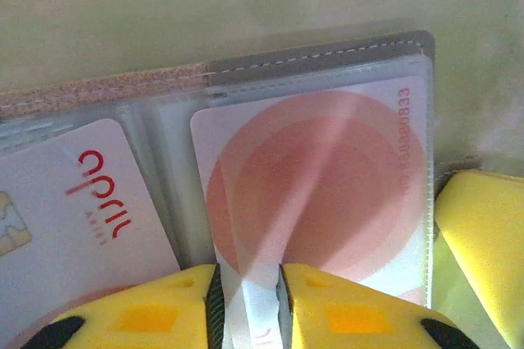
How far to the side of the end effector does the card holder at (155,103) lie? Left by 0.8 inches
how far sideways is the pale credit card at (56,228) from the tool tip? Left by 1.5 inches
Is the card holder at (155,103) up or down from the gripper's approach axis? Up
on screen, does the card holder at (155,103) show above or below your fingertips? Above
